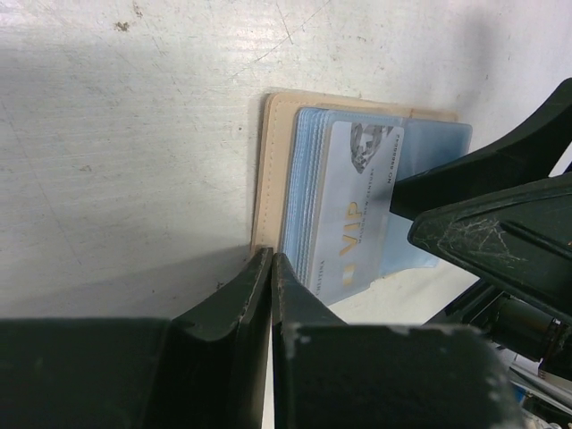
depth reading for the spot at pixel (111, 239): 109 millimeters
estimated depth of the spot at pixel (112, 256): 111 millimeters
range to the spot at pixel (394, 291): 254 millimeters
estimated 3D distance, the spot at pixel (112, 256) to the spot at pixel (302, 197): 77 millimeters
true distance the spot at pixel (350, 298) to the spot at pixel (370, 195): 74 millimeters
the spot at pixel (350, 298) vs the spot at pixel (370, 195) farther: The spot at pixel (350, 298)
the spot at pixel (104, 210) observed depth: 106 millimeters
